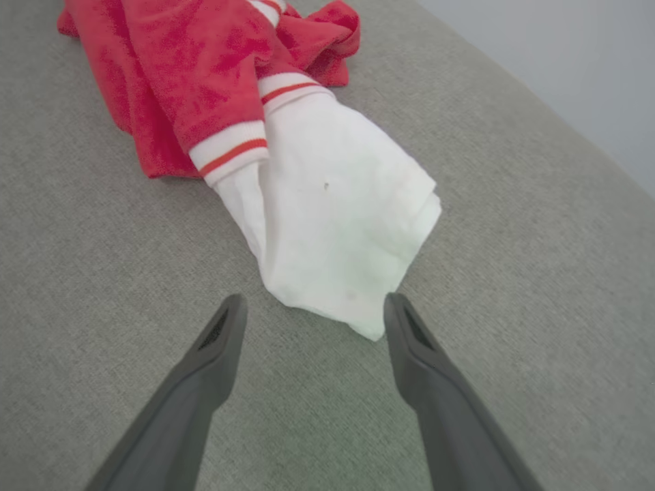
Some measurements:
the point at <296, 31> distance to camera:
19 centimetres
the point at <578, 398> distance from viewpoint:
19 centimetres
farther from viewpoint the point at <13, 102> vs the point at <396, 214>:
The point at <13, 102>
